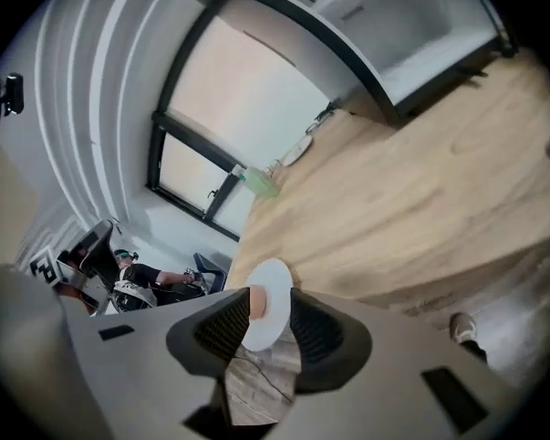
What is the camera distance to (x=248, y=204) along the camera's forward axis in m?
1.37

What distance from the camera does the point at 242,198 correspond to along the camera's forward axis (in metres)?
1.33

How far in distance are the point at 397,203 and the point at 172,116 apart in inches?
57.28

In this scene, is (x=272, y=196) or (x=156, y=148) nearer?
(x=272, y=196)

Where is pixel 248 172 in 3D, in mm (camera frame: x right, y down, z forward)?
(-81, -148, 408)

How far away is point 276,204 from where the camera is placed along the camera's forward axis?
15.86 inches

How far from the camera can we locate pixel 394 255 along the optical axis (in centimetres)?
10.4

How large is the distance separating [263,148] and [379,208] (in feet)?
3.34

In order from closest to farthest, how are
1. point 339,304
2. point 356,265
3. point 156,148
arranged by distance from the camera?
point 339,304
point 356,265
point 156,148

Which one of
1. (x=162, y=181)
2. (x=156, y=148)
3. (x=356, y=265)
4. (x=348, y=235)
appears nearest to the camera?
(x=356, y=265)

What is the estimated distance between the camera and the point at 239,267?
38.5 centimetres

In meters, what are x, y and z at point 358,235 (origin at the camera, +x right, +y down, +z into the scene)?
(0.099, 0.019, 0.148)

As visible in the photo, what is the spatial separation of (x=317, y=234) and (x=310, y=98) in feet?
3.07

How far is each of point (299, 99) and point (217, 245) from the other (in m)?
1.63

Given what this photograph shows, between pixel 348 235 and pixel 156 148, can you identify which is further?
pixel 156 148

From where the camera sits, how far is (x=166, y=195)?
4.460 ft

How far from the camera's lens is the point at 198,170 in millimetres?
1151

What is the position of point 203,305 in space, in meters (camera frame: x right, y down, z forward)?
(-0.043, 0.052, 0.070)

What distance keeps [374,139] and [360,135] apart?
0.05 m

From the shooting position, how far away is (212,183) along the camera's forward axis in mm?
1251

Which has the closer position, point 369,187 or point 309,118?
point 369,187

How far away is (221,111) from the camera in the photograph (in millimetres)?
804

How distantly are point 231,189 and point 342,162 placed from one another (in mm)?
1153
